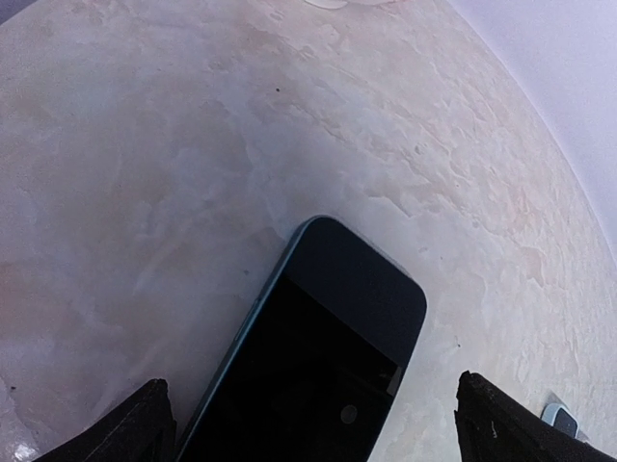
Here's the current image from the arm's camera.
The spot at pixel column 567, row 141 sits 328 mm from the camera.
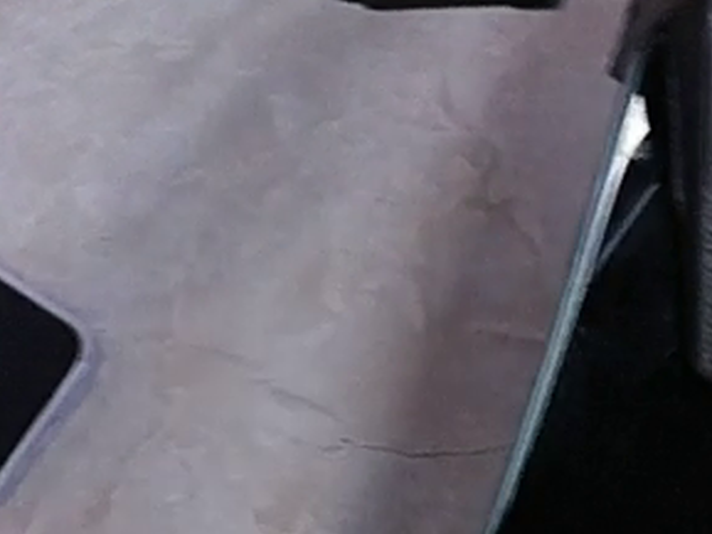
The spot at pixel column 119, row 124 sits 340 mm from the camera.
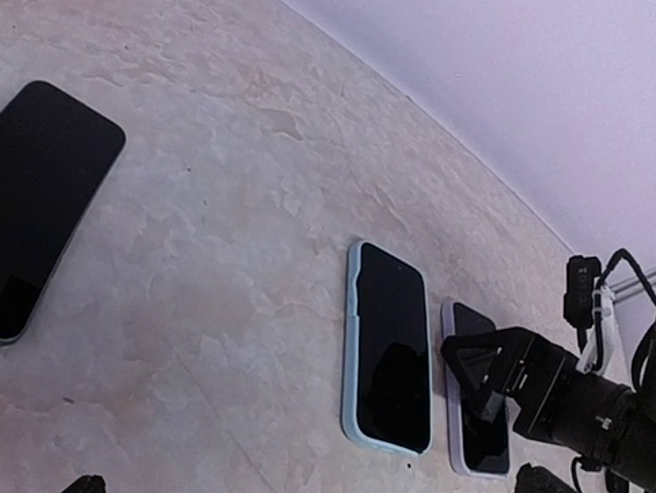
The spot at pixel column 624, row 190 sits 689 mm from the camera.
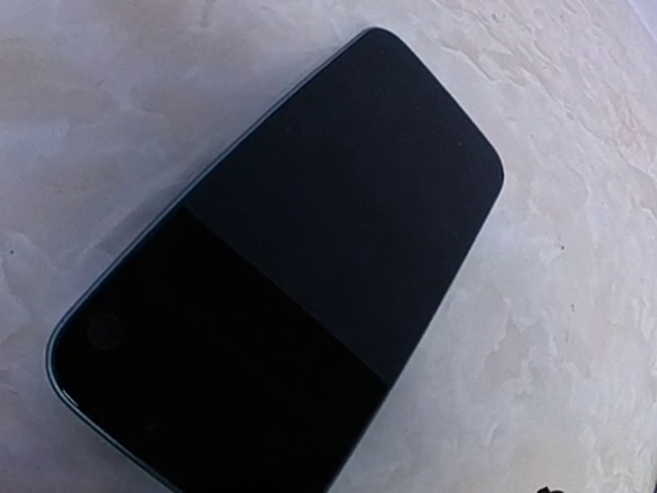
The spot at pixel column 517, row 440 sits 158 mm from the camera.
